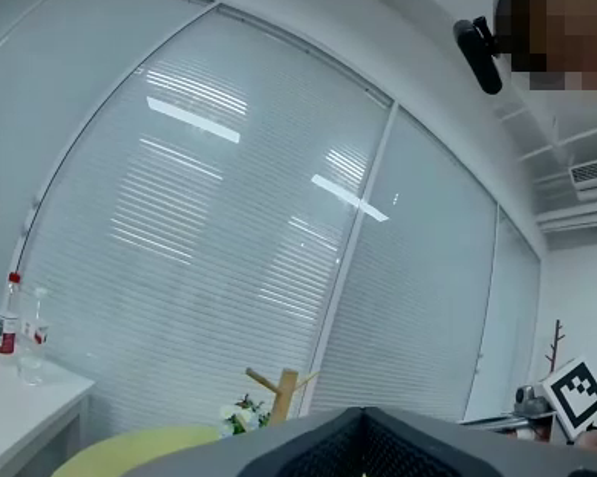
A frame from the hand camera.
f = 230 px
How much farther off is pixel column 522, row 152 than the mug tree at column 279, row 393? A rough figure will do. Estimated 152 centimetres.
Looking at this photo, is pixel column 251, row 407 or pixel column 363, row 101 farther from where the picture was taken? Pixel column 363, row 101 is deeper.
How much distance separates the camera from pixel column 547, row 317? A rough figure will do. That's 130 centimetres.
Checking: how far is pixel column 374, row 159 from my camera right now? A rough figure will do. It's about 104 centimetres away.
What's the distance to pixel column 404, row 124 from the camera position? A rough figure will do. The camera is 118 centimetres from pixel column 404, row 124.
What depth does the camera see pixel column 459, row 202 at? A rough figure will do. The depth is 119 centimetres.
